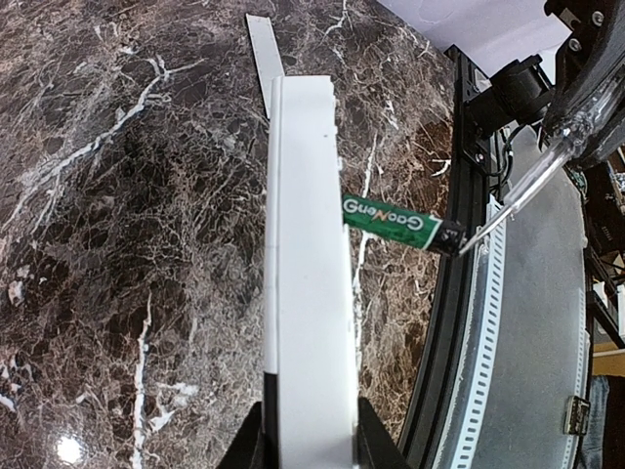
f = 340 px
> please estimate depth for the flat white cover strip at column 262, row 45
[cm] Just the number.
31.3
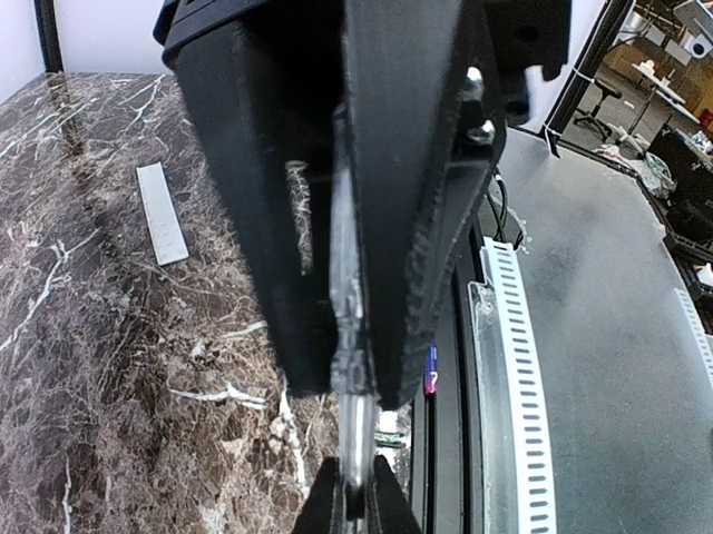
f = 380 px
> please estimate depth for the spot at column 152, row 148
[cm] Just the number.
40.9
